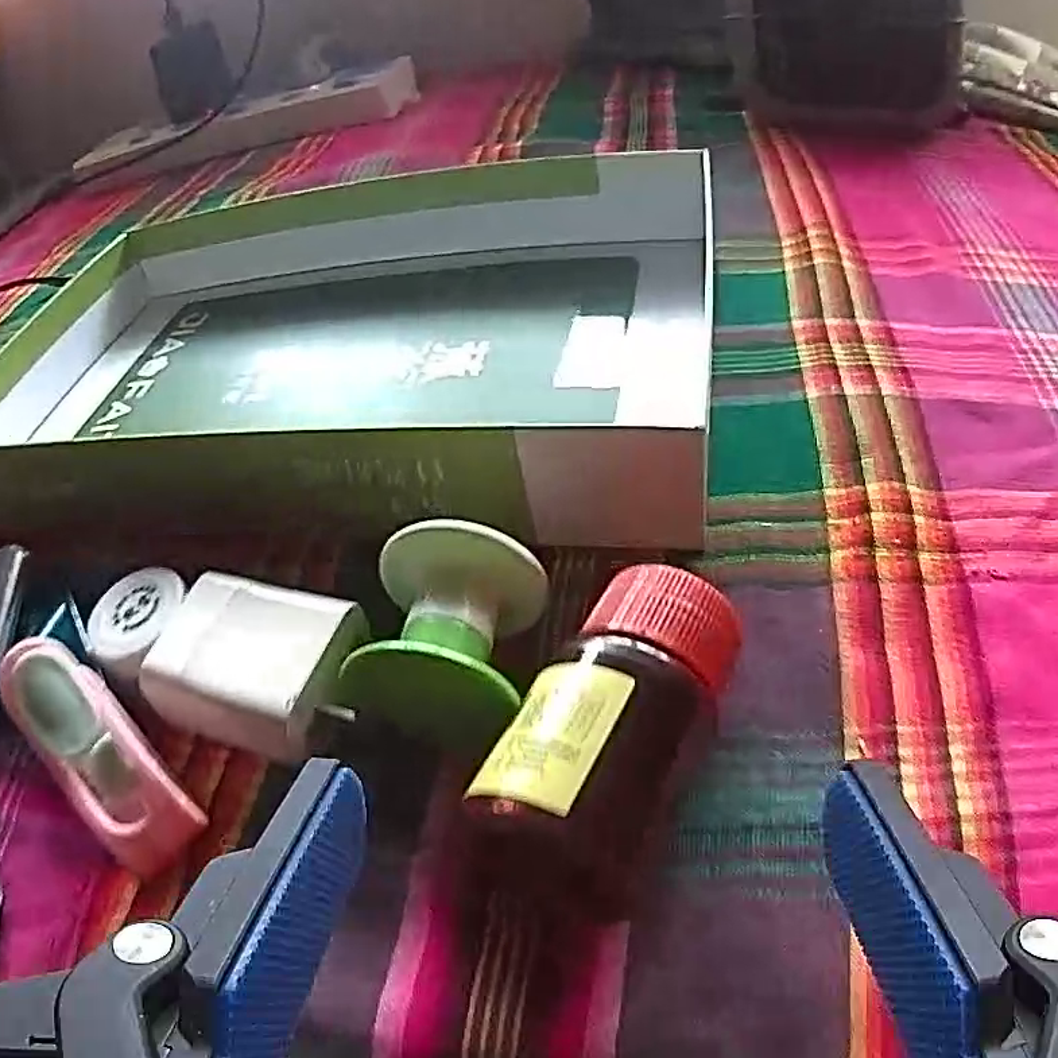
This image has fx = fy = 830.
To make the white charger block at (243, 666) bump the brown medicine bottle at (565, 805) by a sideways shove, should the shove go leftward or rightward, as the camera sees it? Rightward.
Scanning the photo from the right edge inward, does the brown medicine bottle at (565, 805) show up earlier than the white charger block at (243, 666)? Yes.
